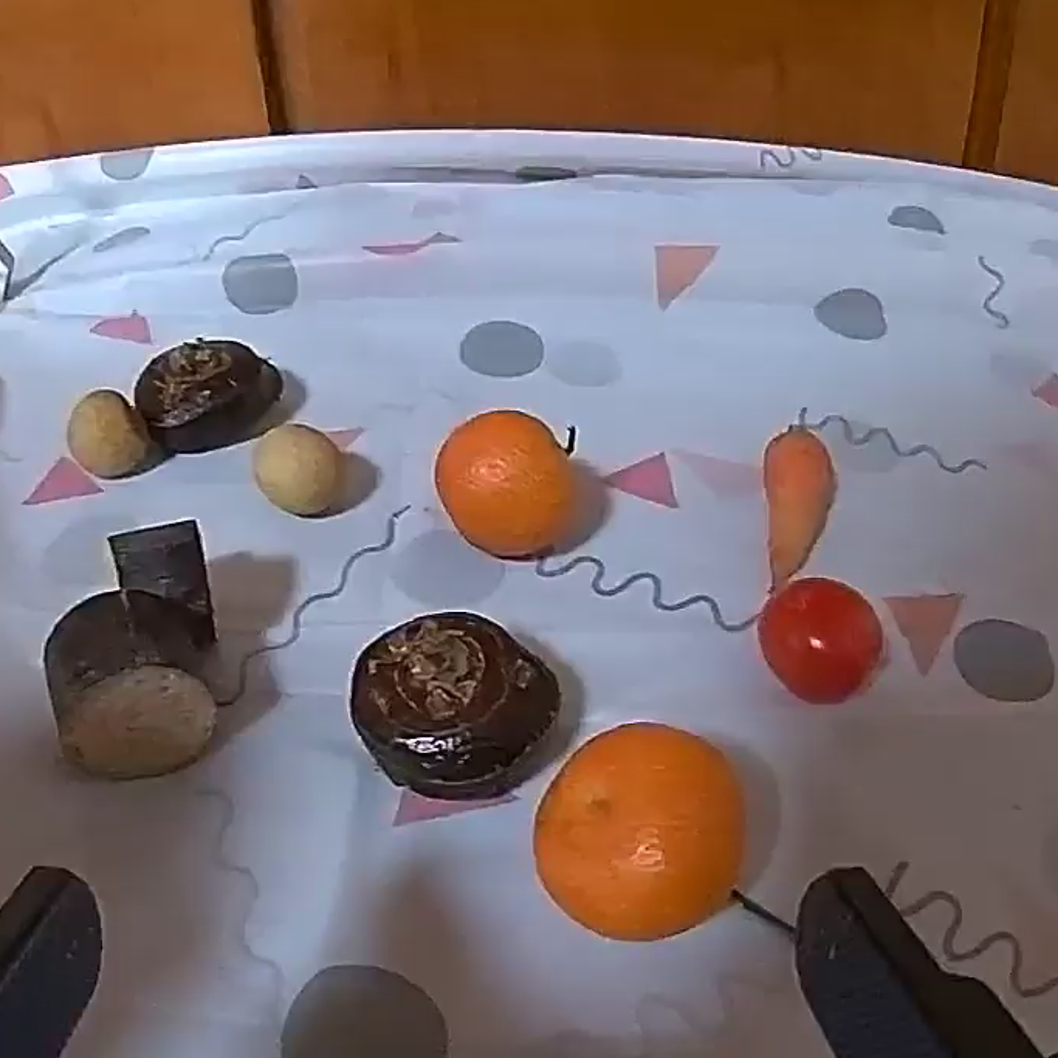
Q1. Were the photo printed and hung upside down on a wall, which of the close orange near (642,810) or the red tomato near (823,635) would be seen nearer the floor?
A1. the red tomato

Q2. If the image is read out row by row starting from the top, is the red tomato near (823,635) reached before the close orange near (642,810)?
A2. yes

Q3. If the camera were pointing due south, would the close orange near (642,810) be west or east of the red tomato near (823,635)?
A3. east

